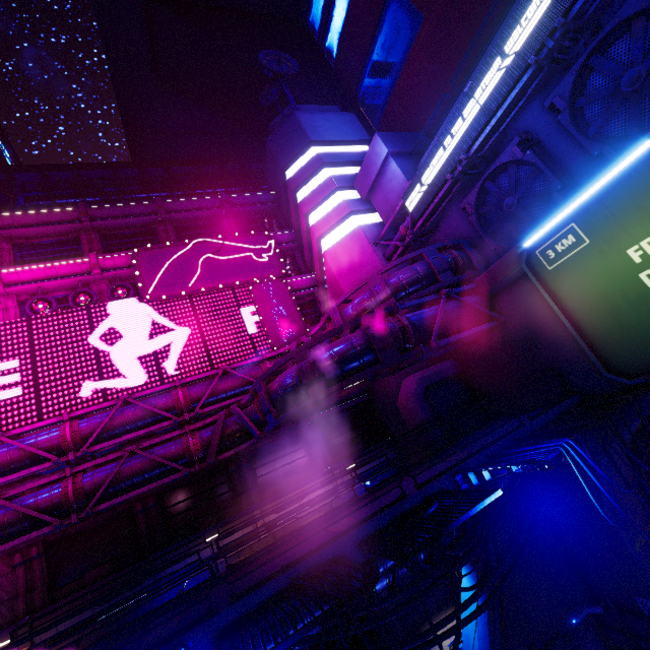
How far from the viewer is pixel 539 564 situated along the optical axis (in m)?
14.0

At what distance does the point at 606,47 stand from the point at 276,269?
64.8 feet

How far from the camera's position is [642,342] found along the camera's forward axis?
9.85m

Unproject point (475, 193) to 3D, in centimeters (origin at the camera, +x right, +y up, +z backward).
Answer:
(760, 663, -1638)

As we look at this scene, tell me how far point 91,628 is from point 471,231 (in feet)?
87.1

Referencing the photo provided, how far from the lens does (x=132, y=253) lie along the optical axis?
21859 mm

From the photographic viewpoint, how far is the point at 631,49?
35.2 ft

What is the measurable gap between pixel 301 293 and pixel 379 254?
697 centimetres

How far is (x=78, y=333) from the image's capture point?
18750 millimetres

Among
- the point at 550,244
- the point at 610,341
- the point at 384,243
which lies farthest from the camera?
the point at 384,243

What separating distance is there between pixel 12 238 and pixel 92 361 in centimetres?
1182

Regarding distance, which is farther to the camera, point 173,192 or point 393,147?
point 173,192

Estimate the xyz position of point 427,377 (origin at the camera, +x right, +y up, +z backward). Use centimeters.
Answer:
(515, -264, -1641)

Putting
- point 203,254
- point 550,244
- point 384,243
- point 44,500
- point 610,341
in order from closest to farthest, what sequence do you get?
point 610,341
point 550,244
point 44,500
point 384,243
point 203,254

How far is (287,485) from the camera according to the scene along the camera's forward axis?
774 inches

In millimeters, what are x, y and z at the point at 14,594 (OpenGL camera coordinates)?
(-14007, -12173, -14672)

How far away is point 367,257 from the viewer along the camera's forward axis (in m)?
22.5

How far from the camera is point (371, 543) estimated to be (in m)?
8.01

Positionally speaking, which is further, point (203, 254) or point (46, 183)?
point (46, 183)

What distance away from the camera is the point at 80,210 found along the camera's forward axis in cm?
2312

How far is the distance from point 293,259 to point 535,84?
1939cm

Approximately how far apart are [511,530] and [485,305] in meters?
10.0

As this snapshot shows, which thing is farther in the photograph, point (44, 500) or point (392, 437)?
point (392, 437)
